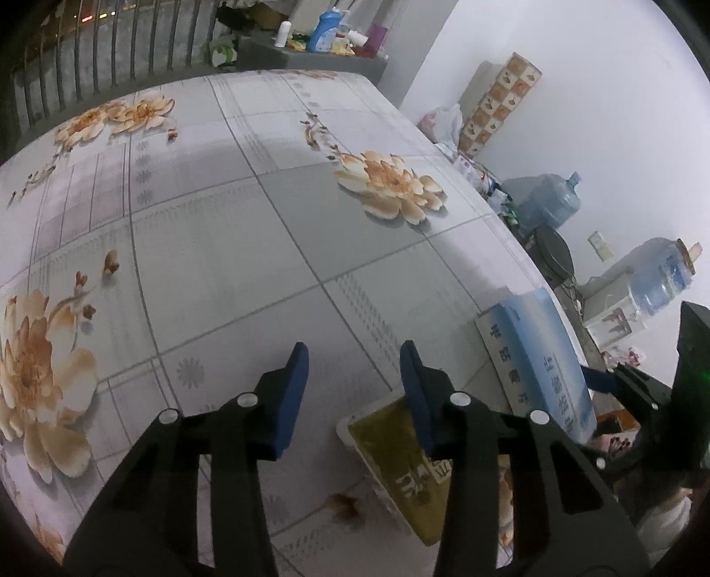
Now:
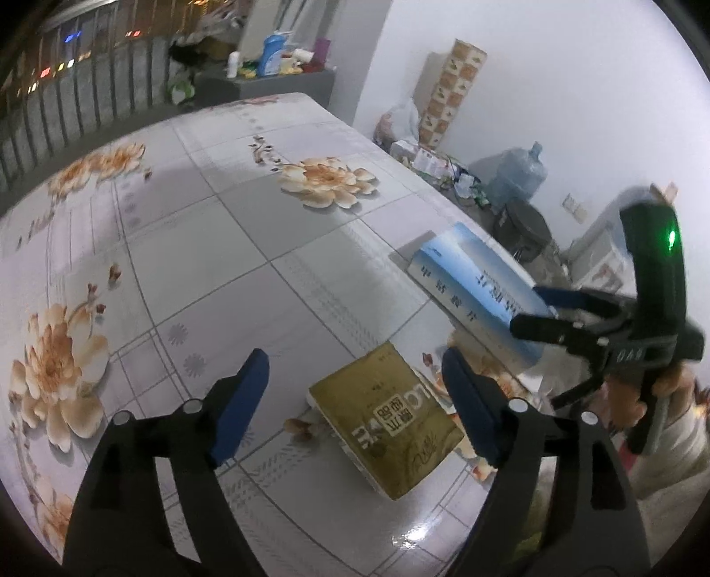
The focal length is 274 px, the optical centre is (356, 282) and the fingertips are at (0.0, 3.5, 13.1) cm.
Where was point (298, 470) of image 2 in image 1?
[337, 546]
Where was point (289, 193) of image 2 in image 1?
[348, 192]
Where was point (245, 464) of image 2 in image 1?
[275, 540]
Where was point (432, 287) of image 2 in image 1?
[495, 351]
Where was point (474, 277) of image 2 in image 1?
[542, 355]
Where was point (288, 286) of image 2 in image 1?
[344, 322]
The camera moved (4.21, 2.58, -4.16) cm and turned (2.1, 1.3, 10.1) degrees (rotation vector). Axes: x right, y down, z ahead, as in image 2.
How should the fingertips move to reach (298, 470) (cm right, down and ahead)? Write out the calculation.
Same point in image 1: (337, 546)
Lens distortion: too large to triangulate
Estimated depth ≈ 11.9 cm
Right of the camera ≈ -3.1 cm
Down from the camera ≈ 10.1 cm
Offset = (right, down, depth) - fingertips = (-3.1, 10.1, 11.9) - (0.0, 3.5, 13.1) = (-3.1, 6.6, -1.2) cm
Between the fingers? no
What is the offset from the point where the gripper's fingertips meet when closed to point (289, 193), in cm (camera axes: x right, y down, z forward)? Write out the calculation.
Same point in image 1: (348, 192)
Lens distortion: too large to triangulate
Estimated depth ≈ 24.6 cm
Right of the camera ≈ -6.4 cm
Down from the camera ≈ -8.5 cm
Offset = (right, down, depth) - fingertips = (-6.4, -8.5, 24.6) - (0.0, 3.5, 13.1) = (-6.4, -12.0, 11.5) cm
Between the fingers? no
